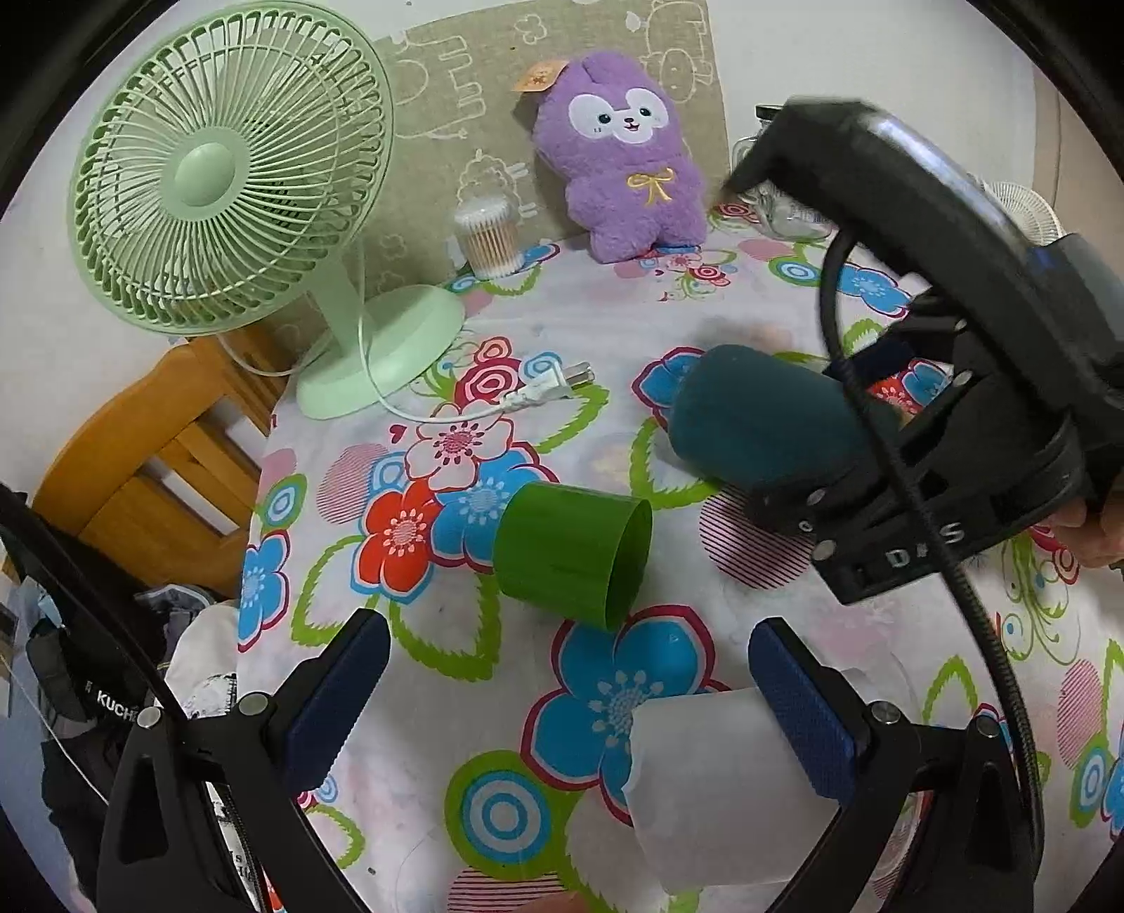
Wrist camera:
Input: How much distance separates the camera from the flowered tablecloth at (x=619, y=310)? A rough figure will do.
Output: roughly 31 centimetres
Input: the depth at the purple plush toy at (x=626, y=162)? A rough figure will do.
Output: roughly 29 centimetres
Input: Which has the larger distance to the camera, the frosted white cup at (x=717, y=787) or the teal cup at (x=752, y=422)?
Output: the teal cup
Input: Of the cotton swab jar at (x=489, y=236) and the green cup at (x=573, y=555), which has the smaller depth?
Output: the green cup
Input: What does the green cup at (x=573, y=555) measure across? A rough figure will do.
Output: roughly 5 centimetres
